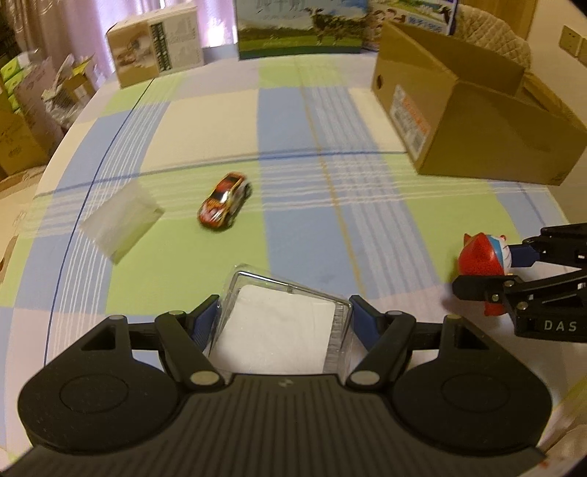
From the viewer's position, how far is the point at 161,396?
0.050 meters

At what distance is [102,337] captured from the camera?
73 millimetres

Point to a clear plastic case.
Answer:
(283,323)

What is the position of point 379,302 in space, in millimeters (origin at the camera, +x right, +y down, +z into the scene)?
(74, 54, 204)

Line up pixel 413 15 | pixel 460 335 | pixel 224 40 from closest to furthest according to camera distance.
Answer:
1. pixel 460 335
2. pixel 413 15
3. pixel 224 40

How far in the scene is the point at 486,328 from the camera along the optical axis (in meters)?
0.184

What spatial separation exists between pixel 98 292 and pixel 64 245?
0.291 ft

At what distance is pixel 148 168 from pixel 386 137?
30.0 cm

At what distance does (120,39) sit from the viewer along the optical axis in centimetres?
33.8

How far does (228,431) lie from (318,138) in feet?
1.053

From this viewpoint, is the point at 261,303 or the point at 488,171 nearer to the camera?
the point at 261,303

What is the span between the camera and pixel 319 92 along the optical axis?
1.267 feet

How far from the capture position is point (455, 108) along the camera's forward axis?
20.7cm

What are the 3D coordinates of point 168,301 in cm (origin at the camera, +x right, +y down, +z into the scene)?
(-9.5, 5.5, 20.3)

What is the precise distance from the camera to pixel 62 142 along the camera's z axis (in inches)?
13.36

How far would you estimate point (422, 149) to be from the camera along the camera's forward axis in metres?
0.269

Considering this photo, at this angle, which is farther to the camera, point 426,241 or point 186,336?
point 426,241

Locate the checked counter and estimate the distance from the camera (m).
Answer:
[301,228], 0.245 m

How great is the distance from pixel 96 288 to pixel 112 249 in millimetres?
40
